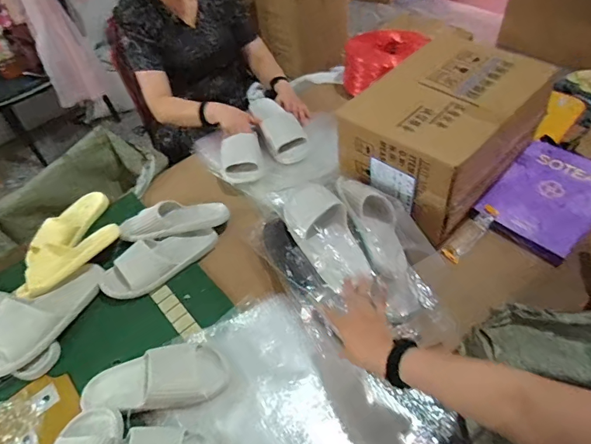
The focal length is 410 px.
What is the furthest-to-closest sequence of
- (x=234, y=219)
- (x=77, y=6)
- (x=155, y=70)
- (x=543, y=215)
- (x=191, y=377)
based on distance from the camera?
(x=77, y=6)
(x=155, y=70)
(x=234, y=219)
(x=543, y=215)
(x=191, y=377)

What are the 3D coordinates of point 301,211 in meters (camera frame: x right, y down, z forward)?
(0.012, -0.021, 0.792)

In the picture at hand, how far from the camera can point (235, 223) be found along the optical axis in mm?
963

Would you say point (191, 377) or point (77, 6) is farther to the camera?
point (77, 6)

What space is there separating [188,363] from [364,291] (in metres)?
0.333

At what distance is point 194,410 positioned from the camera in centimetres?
67.7

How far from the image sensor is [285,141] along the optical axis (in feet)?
3.383

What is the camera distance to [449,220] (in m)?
0.810

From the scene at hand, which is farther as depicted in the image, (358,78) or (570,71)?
(570,71)

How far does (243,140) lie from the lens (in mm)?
1026

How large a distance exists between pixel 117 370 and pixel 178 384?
117mm

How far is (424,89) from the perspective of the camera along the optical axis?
0.822 m

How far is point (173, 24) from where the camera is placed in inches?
44.43

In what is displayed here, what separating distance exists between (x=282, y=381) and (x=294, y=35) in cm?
179.5

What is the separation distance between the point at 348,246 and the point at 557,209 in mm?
462

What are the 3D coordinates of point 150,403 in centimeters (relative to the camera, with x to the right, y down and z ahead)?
(-24.3, 30.3, 68.4)

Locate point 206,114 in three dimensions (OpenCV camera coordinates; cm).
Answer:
(-23.9, -28.7, 109.3)

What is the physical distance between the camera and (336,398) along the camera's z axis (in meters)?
0.680

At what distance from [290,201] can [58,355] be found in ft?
1.769

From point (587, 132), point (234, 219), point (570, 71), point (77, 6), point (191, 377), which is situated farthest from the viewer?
point (77, 6)

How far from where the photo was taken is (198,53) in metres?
1.177

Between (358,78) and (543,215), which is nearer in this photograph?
(543,215)

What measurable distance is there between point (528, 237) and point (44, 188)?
118.1 centimetres
